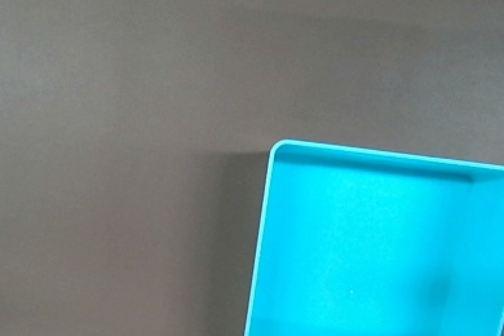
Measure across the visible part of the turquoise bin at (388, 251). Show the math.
Actual span ≈ 24.0 cm
Edges: (251, 293), (500, 329)
Span in the image = √((500 - 251)² + (329 - 293)²) = 252 px
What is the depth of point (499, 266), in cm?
45.1
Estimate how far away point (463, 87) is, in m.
0.505
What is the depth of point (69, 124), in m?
0.536
